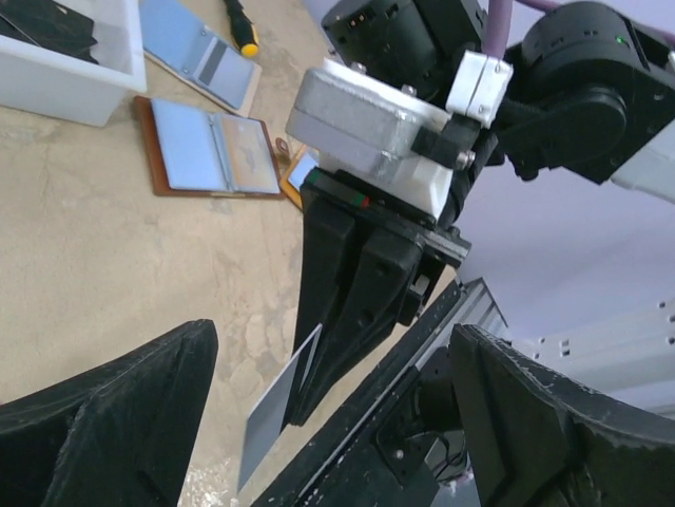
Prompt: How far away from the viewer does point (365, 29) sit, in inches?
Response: 7.5 in

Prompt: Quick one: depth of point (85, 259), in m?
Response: 0.369 m

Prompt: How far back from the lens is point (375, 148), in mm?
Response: 143 mm

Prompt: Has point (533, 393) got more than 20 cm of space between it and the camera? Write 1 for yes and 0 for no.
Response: 0

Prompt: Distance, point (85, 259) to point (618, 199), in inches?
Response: 25.5 in

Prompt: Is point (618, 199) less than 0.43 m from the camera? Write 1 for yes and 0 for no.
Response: 0

